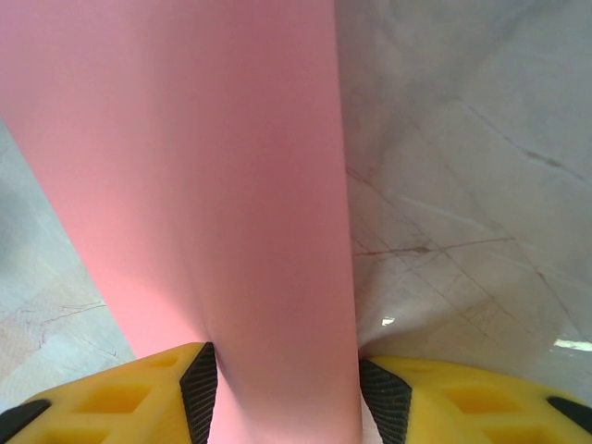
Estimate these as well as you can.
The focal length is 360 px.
I need to point straight at the pink sheet at (176, 125). How much left/right, how much up/down (cm)? Say it as you would aloud.
Left two centimetres and up six centimetres.
